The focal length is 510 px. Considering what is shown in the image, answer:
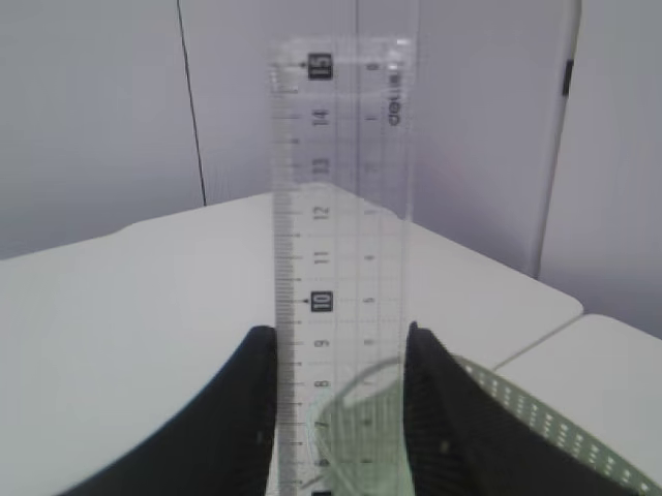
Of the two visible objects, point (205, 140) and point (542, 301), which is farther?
point (205, 140)

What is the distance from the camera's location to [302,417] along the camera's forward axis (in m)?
0.120

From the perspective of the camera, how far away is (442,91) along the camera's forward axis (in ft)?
2.831

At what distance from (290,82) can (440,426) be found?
0.069m

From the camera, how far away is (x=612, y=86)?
2.004 ft

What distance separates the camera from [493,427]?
0.256 ft

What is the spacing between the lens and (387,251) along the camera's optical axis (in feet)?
0.365

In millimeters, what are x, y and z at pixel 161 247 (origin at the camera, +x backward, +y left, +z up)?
(-823, 274, -27)

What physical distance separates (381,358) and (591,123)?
2.082ft

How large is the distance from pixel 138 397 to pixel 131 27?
2.076 feet

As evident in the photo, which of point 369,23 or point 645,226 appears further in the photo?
point 369,23

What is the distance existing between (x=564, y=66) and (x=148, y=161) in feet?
2.351

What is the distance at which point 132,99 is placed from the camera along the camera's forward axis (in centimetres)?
90.8

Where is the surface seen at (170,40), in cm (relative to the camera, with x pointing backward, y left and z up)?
(-90.1, 28.4, 33.5)

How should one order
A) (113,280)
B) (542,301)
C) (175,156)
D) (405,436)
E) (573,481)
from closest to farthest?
(573,481) → (405,436) → (542,301) → (113,280) → (175,156)

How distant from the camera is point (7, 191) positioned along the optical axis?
0.858 m

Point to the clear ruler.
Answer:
[341,259]

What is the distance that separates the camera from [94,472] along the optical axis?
16.91 inches
